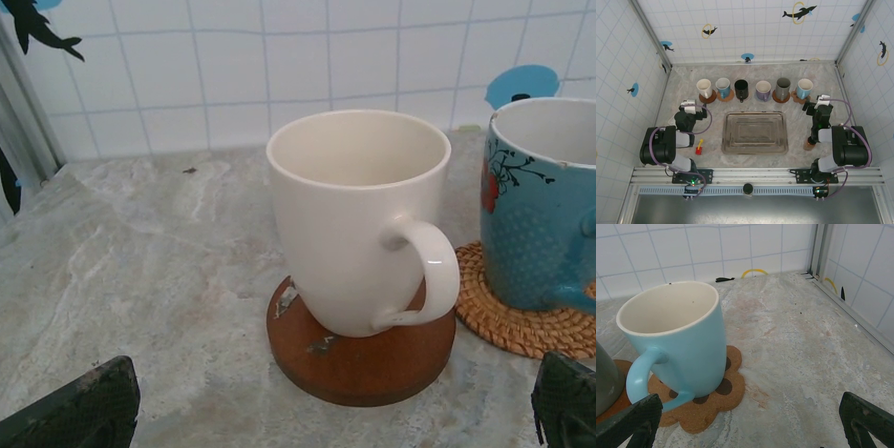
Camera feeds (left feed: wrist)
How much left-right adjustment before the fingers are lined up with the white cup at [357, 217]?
0.009 m right
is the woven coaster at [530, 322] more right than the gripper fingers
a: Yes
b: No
a: Yes
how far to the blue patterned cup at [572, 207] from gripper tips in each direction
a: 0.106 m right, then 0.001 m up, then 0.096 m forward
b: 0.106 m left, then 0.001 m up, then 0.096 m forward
a: 0.106 m right, then 0.001 m up, then 0.096 m forward
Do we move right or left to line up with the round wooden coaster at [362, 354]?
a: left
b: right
b: right
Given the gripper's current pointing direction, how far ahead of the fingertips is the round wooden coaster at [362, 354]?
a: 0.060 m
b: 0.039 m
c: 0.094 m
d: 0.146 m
c: 0.094 m
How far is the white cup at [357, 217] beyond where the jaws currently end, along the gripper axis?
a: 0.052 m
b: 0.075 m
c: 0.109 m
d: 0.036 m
b: 0.075 m
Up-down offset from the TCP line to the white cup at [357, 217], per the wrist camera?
0.006 m up
